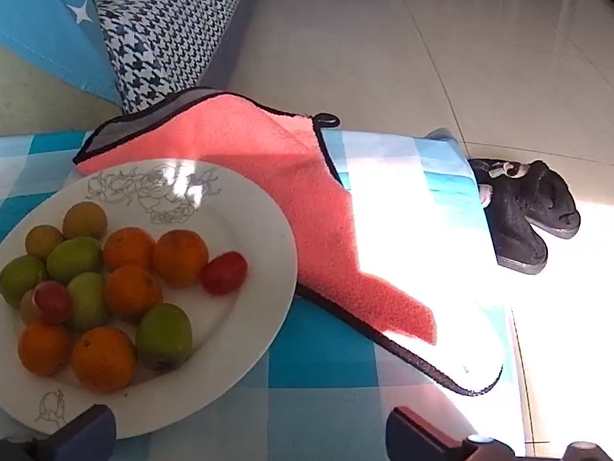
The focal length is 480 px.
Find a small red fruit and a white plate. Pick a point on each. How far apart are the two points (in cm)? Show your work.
Small red fruit: at (222, 275), depth ≈ 25.4 cm
White plate: at (158, 197), depth ≈ 31.7 cm
Gap across the image ≈ 7.4 cm
Depth gap = 31.7 - 25.4 = 6.3 cm
Distance = sqrt(gap across the image^2 + depth gap^2) = sqrt(7.4^2 + 6.3^2) = 9.7 cm
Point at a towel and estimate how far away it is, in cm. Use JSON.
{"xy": [272, 147], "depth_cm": 31.2}
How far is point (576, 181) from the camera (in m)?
0.783
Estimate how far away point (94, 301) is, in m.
0.248
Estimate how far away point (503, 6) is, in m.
1.363
